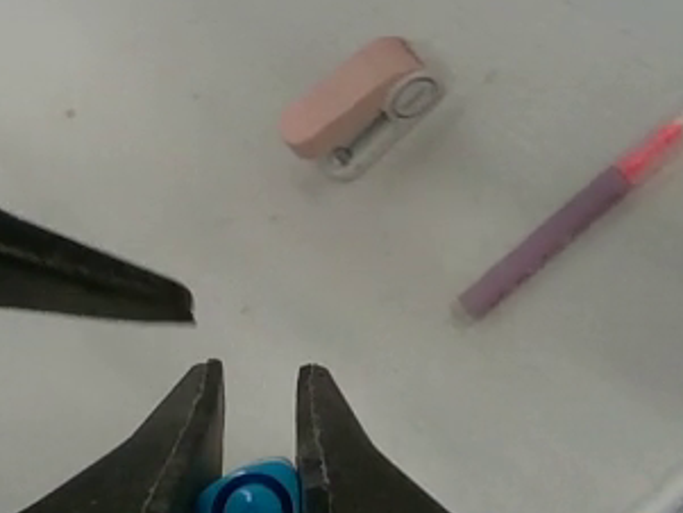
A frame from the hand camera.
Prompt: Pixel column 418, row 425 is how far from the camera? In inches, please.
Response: 13.9 in

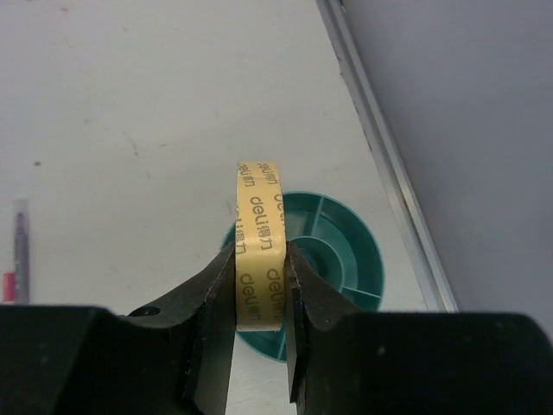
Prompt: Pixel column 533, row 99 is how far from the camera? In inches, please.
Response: 10.5 in

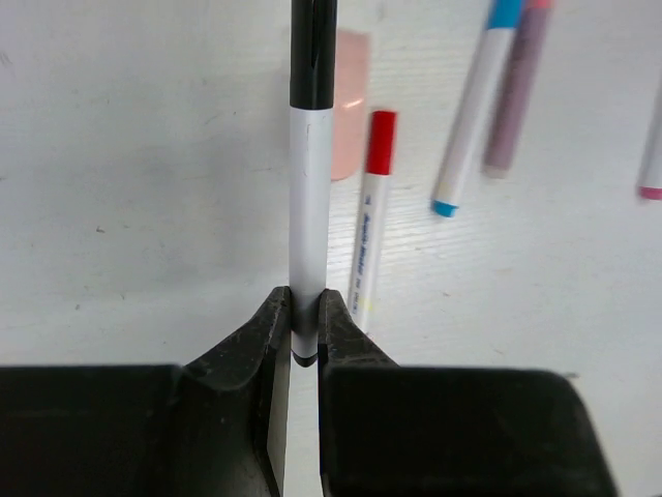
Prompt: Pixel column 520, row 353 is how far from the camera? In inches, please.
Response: 10.1 in

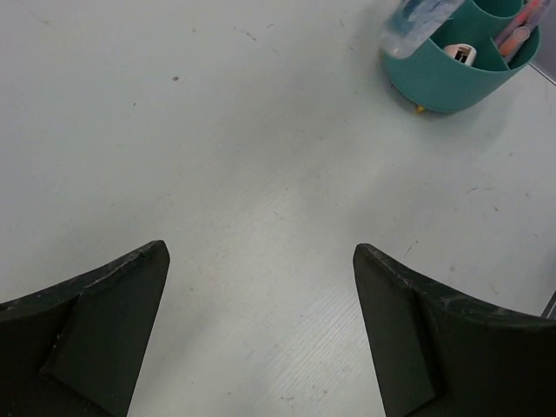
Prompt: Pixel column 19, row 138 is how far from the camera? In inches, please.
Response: 13.6 in

